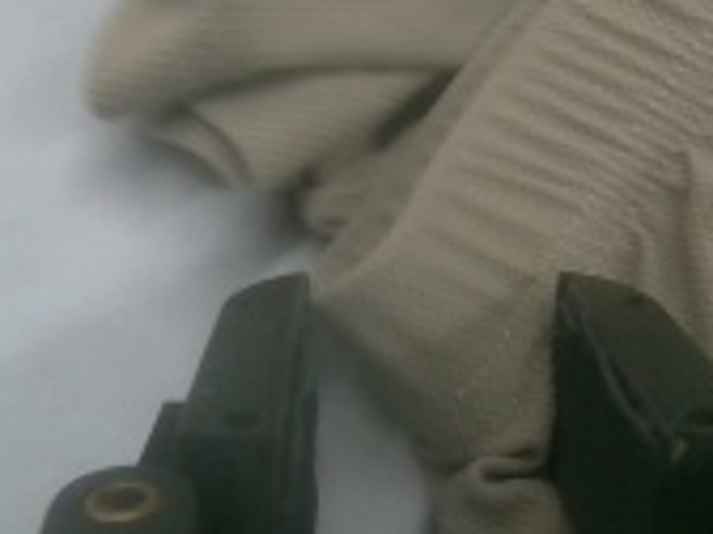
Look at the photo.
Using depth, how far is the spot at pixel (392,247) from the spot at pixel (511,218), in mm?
15 mm

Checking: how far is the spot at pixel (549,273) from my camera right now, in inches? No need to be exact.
4 in

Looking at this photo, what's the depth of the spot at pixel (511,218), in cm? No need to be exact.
11 cm

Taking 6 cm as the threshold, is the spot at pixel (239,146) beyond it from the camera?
yes

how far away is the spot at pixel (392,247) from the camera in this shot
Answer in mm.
105 mm

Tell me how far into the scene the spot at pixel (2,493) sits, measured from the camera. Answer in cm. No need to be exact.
12 cm

